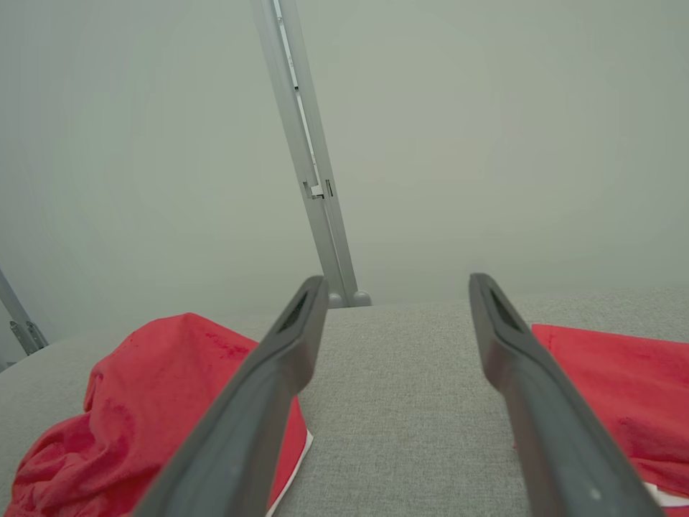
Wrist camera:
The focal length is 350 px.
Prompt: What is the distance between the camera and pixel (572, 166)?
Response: 60.4 centimeters

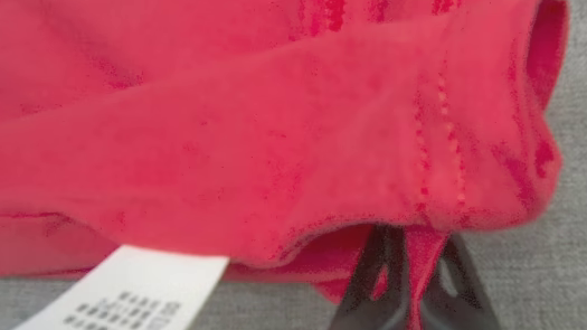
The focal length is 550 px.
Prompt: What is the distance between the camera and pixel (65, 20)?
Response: 18.9 centimeters

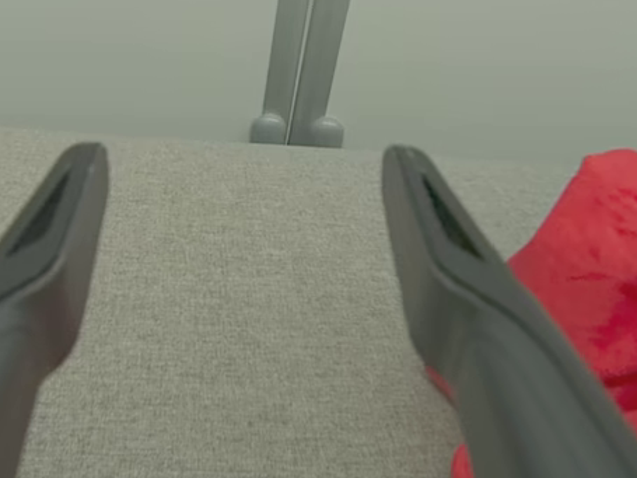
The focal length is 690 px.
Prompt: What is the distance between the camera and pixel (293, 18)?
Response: 69.8 centimeters

